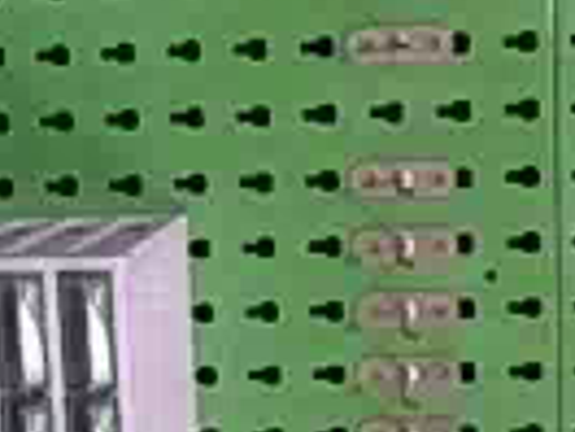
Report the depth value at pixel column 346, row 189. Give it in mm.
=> It's about 710mm away.
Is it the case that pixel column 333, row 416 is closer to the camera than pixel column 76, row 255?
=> No.
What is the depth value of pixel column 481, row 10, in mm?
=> Around 671mm.
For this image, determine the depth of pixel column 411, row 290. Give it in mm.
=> Its depth is about 717mm.
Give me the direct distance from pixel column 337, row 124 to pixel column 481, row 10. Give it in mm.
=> 135mm or so.
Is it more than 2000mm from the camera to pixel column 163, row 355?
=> No.
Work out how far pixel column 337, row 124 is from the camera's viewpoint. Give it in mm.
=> Roughly 701mm.
